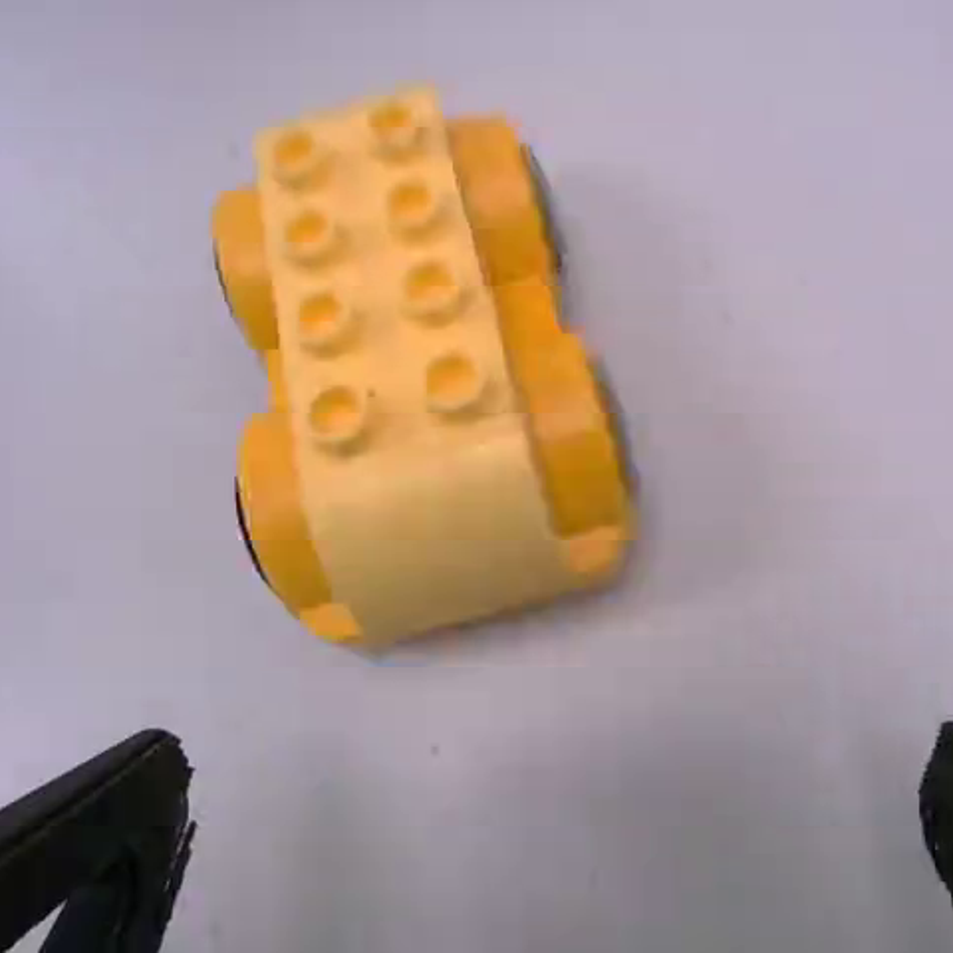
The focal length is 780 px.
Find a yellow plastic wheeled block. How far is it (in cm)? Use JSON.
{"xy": [415, 380], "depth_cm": 10.3}
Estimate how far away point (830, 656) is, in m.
0.12
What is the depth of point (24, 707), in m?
0.14
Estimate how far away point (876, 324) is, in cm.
14.4
